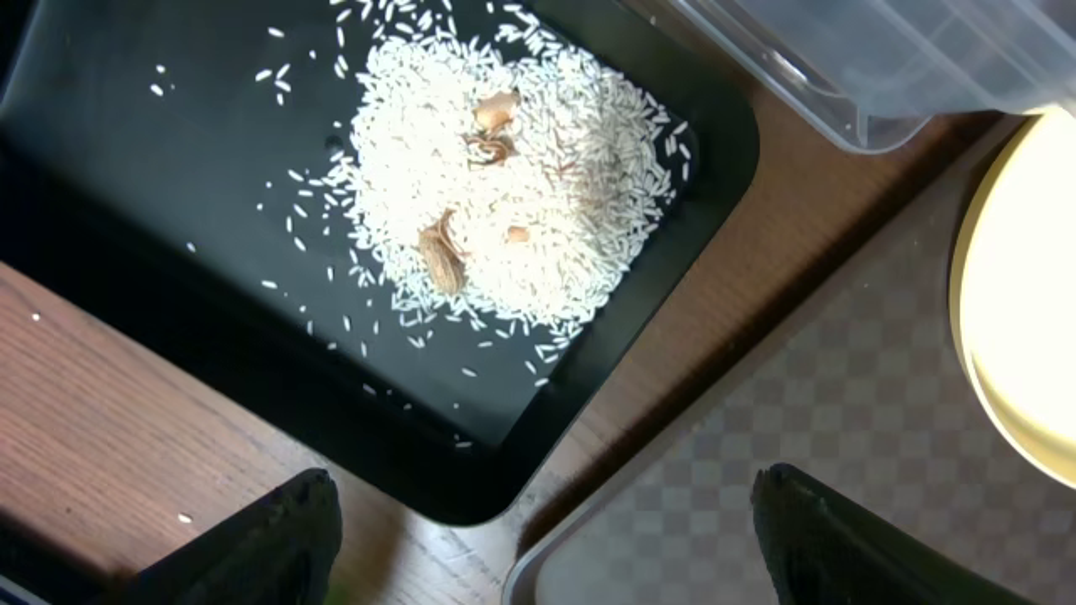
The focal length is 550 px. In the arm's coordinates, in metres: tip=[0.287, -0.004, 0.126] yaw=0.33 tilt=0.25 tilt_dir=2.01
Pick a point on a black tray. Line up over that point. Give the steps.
Black tray: pixel (137, 170)
Going straight down, the gripper lands at: (548, 316)
Error right in the picture ≈ -0.171 m
Error up in the picture ≈ 0.059 m
Picture right, in the arm's axes = (cos(yaw), sin(yaw)) = (cos(0.33), sin(0.33)) = (0.946, 0.324)
Picture up, in the arm's axes = (-sin(yaw), cos(yaw)) = (-0.324, 0.946)
Move = error right · picture right + error up · picture up = -0.171 · (0.946, 0.324) + 0.059 · (-0.324, 0.946) = (-0.181, 0.000) m
Target = tip + move = (0.287, -0.004) + (-0.181, 0.000) = (0.106, -0.004) m
Distance to move = √((-0.181)² + 0.000²) = 0.181 m
Lined up already (within 0.02 m)? 0.181 ≥ 0.02, so no
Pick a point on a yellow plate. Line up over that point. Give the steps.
Yellow plate: pixel (1014, 257)
Going straight down, the gripper lands at: (548, 316)
Error right in the picture ≈ 0.181 m
Error up in the picture ≈ 0.028 m
Picture right, in the arm's axes = (cos(yaw), sin(yaw)) = (cos(0.33), sin(0.33)) = (0.946, 0.324)
Picture up, in the arm's axes = (-sin(yaw), cos(yaw)) = (-0.324, 0.946)
Move = error right · picture right + error up · picture up = 0.181 · (0.946, 0.324) + 0.028 · (-0.324, 0.946) = (0.162, 0.085) m
Target = tip + move = (0.287, -0.004) + (0.162, 0.085) = (0.449, 0.081) m
Distance to move = √(0.162² + 0.085²) = 0.183 m
Lined up already (within 0.02 m)? 0.183 ≥ 0.02, so no
